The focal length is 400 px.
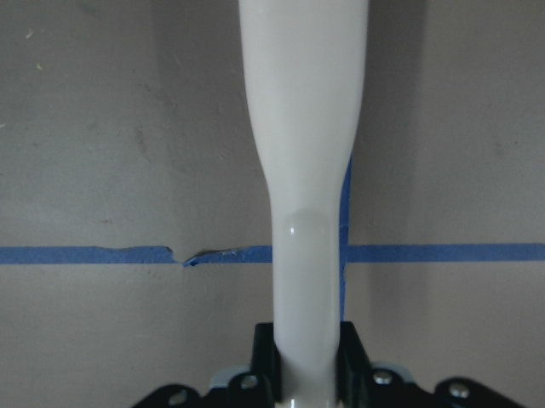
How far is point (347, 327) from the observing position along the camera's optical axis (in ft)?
0.490

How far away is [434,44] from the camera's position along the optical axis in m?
0.165

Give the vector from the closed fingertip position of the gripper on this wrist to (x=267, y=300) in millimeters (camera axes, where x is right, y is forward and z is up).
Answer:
(-15, 50, 7)

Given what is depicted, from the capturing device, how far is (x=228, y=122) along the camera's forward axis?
0.178 meters

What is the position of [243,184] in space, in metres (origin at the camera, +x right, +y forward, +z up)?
(-0.014, 0.188, 0.010)

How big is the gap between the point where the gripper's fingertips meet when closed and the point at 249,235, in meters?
0.061

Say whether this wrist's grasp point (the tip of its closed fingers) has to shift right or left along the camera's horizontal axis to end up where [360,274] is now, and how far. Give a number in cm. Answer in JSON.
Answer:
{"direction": "right", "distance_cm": 3.2}

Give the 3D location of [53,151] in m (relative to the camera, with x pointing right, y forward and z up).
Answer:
(-0.103, 0.184, 0.025)

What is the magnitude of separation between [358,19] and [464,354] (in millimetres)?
190

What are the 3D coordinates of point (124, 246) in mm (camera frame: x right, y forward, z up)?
(-75, 200, -21)

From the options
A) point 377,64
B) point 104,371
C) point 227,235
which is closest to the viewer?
point 377,64

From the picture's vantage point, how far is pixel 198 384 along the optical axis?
0.230 m

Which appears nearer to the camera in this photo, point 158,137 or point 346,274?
point 158,137

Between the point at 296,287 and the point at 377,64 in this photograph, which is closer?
the point at 296,287

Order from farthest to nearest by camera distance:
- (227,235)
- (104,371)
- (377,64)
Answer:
1. (104,371)
2. (227,235)
3. (377,64)

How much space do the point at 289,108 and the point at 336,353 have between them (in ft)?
0.274

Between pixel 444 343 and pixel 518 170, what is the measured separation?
3.96 inches

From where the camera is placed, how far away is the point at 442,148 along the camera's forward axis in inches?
7.08

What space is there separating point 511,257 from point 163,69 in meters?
0.190

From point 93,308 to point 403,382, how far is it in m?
0.169

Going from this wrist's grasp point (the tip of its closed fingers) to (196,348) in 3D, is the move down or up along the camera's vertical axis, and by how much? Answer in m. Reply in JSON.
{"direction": "down", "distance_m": 0.022}

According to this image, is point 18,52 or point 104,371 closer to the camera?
point 18,52

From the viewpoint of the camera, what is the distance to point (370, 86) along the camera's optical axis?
171 mm

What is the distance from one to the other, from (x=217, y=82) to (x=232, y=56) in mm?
12

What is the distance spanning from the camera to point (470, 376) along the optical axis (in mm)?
225

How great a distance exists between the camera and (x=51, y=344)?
0.222 meters

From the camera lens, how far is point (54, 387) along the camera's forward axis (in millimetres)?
233
